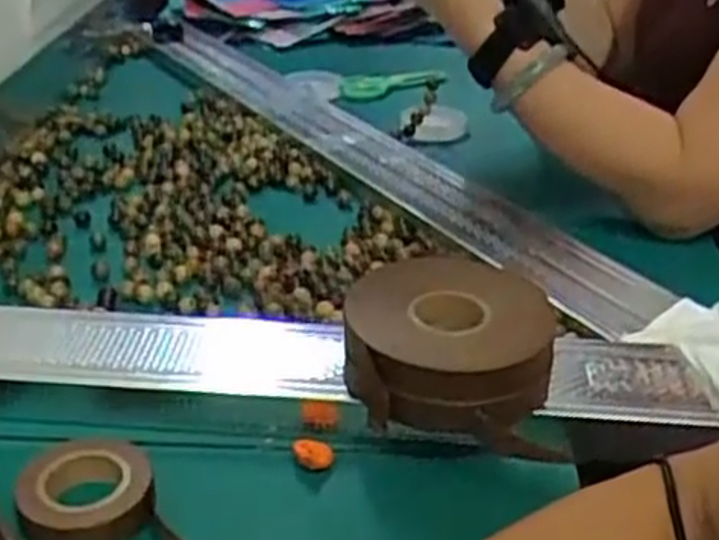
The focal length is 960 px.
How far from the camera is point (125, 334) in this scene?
1.810 feet

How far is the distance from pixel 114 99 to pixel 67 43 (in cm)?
10.7

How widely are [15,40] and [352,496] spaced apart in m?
0.98

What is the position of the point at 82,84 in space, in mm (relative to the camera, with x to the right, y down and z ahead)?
(-286, -192, 987)

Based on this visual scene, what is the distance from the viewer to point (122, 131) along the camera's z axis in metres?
0.88

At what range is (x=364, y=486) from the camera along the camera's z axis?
1.636 feet

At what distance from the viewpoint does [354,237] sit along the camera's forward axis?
0.71 metres

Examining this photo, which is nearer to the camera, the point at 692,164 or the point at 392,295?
the point at 392,295

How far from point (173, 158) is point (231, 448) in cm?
38.2

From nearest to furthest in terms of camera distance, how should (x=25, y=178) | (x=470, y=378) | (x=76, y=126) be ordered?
(x=470, y=378)
(x=25, y=178)
(x=76, y=126)

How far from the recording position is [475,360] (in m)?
0.48

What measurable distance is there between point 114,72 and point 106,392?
0.59 m

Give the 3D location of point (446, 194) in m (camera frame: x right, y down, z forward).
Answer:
(0.068, -0.058, 0.749)

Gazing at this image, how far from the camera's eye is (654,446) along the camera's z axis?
0.49m

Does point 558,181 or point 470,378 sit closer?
point 470,378

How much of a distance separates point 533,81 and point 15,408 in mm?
414

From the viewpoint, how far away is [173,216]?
2.390 ft

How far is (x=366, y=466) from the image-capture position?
50.0 centimetres

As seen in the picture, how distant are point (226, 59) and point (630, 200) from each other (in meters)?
0.54

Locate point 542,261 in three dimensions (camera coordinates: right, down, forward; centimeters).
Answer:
(12.5, -0.6, 66.5)

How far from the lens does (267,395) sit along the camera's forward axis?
0.52 metres

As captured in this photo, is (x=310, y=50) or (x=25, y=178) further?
(x=310, y=50)

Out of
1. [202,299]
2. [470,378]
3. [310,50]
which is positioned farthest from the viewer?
[310,50]
